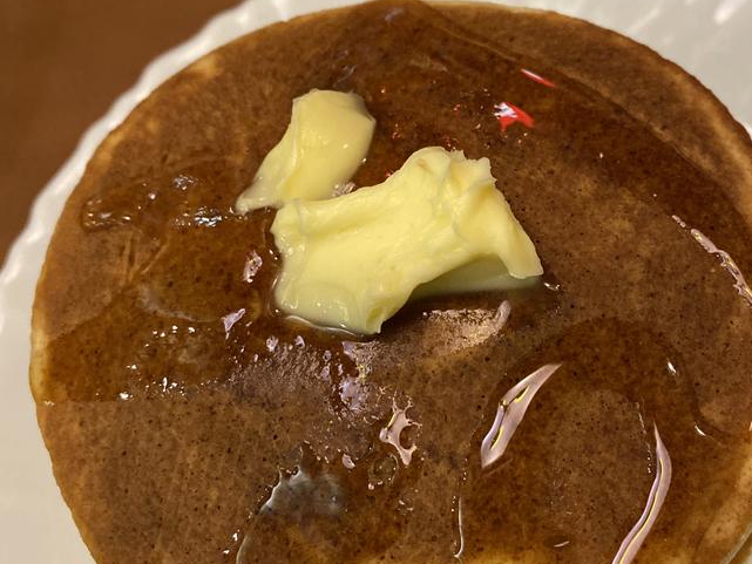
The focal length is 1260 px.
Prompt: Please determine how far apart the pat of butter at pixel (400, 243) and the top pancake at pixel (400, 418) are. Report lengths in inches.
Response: 1.2 in

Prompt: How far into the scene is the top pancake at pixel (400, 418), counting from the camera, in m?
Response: 0.212 m

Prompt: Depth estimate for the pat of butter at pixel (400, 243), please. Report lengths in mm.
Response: 209 mm

